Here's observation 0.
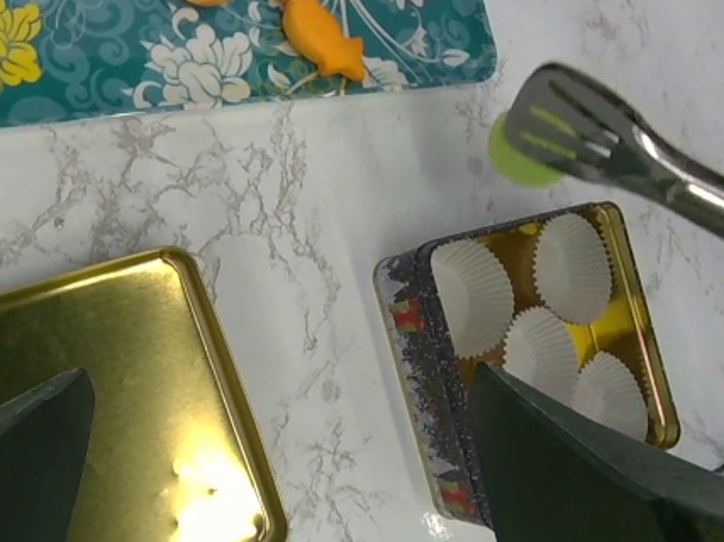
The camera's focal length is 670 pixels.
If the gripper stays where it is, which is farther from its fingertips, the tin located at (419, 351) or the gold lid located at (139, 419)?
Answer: The tin
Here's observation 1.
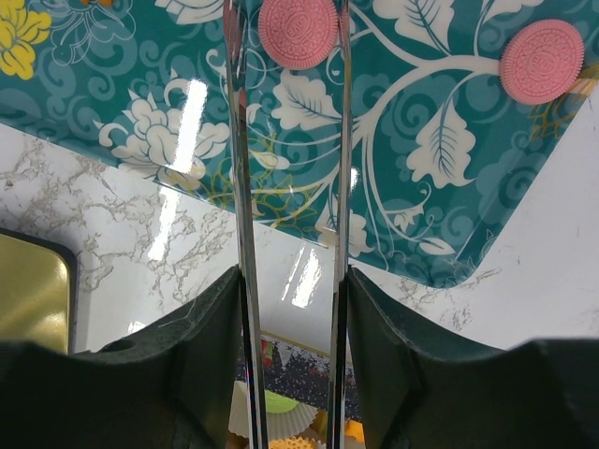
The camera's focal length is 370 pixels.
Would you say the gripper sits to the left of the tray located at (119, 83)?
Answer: No
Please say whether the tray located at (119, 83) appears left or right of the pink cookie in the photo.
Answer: Left
